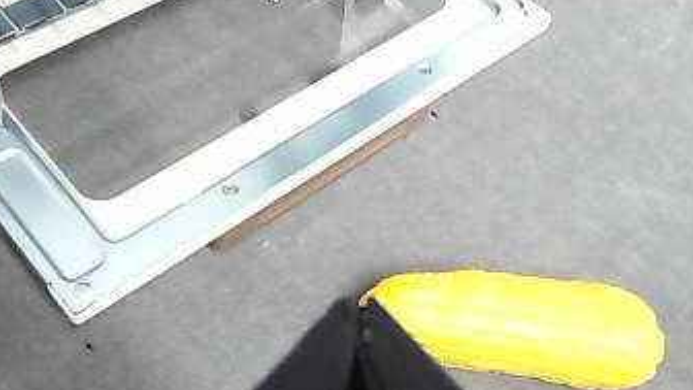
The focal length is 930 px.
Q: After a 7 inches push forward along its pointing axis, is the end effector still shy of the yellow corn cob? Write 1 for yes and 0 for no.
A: 1
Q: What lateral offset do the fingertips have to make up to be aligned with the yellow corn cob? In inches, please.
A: Right: 3.8 inches
